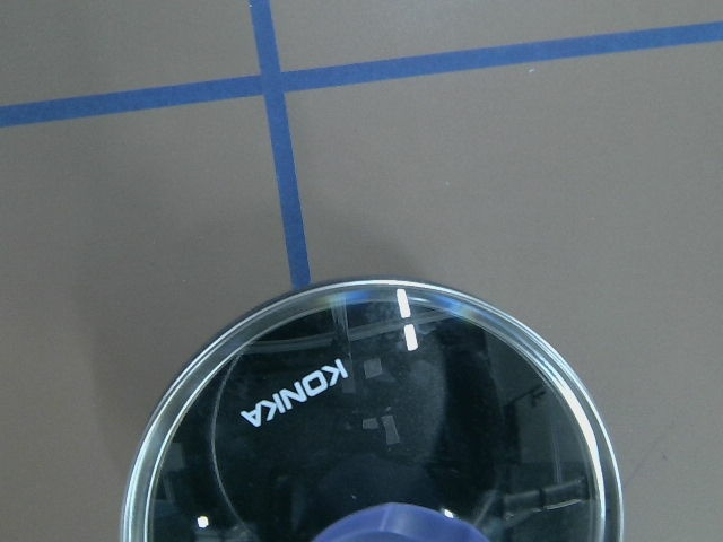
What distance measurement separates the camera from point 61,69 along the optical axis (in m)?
0.255

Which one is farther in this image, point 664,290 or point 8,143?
point 664,290

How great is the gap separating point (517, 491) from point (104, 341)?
0.683 feet

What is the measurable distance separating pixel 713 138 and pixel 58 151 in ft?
1.115

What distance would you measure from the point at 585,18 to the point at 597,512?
24.1 centimetres

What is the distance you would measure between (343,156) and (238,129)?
54 millimetres

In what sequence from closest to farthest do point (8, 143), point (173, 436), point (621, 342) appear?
point (173, 436)
point (8, 143)
point (621, 342)

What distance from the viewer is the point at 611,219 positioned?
0.916 feet

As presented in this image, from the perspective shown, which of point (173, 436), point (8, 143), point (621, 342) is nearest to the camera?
point (173, 436)

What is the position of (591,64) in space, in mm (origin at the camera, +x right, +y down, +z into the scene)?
(121, -110, 275)

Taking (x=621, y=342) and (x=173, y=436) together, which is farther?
(x=621, y=342)

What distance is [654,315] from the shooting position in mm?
283

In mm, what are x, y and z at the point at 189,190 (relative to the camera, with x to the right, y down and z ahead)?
(-86, -41, 262)

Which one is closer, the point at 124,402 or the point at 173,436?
the point at 173,436

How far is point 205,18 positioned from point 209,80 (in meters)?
0.031

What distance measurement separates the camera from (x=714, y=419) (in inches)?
11.32

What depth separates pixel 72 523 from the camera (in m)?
0.263

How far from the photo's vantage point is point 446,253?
273 millimetres

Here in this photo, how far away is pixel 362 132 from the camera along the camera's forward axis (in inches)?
10.52

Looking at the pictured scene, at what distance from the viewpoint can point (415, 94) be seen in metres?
0.269

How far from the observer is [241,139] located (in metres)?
0.263

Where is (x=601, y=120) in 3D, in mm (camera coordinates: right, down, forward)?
(127, -81, 277)

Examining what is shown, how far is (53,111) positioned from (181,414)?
164 millimetres
